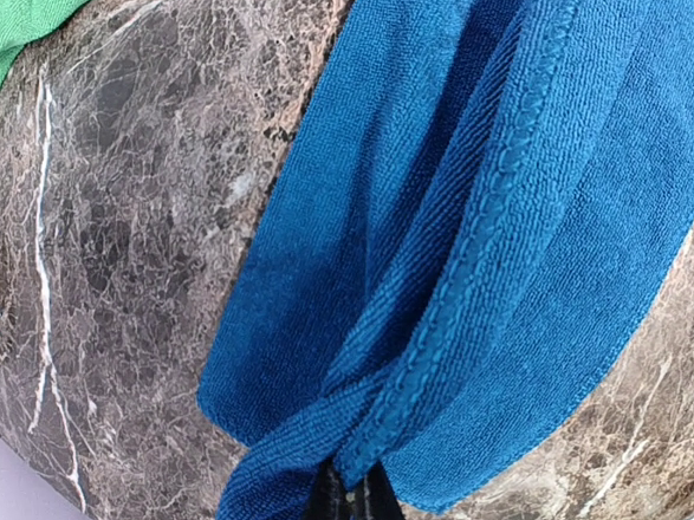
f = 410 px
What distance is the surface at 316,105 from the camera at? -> It's 11.9 centimeters away.
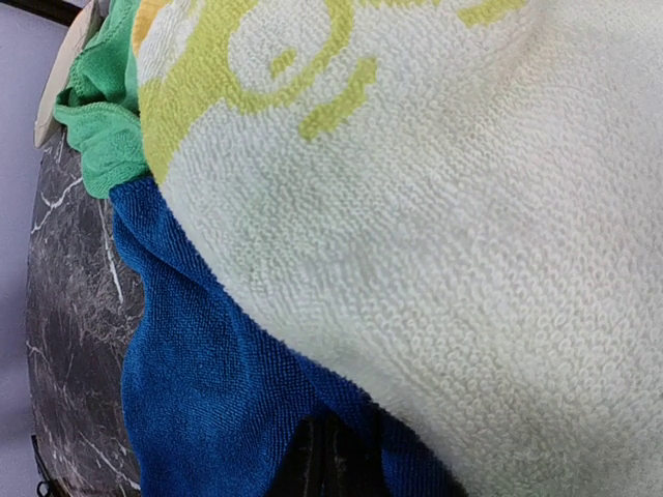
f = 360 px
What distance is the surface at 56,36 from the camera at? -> It's 40.8 centimeters away.
